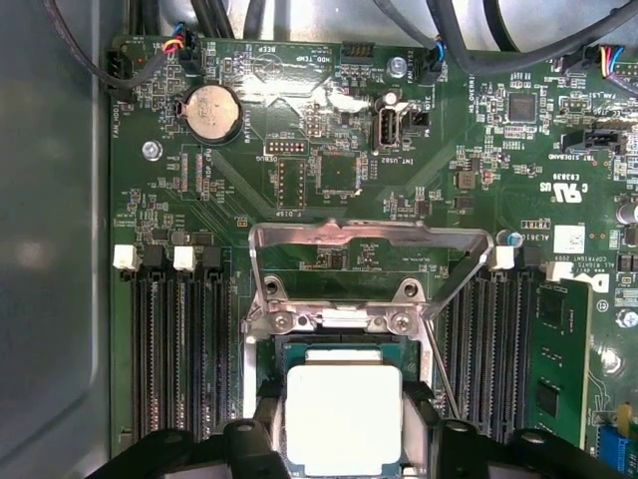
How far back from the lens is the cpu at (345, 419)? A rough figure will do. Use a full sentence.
The z-distance from the camera to the cpu at (345, 419) is 6 inches.
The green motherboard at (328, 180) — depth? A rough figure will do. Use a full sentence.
Measured from the camera, the green motherboard at (328, 180) is 6 inches away.
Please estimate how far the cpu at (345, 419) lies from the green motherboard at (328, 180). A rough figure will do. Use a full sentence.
The vector from the cpu at (345, 419) to the green motherboard at (328, 180) has a length of 4 inches.
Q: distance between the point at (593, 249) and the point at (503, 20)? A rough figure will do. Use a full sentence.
The distance separating the point at (593, 249) and the point at (503, 20) is roughly 4 inches.
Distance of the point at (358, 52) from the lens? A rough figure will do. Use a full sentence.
The picture puts the point at (358, 52) at a depth of 6 inches.
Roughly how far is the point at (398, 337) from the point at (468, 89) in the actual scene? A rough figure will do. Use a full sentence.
The estimated distance from the point at (468, 89) to the point at (398, 337) is 4 inches.
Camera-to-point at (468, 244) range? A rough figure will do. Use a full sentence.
Judging by eye, the point at (468, 244) is 6 inches from the camera.
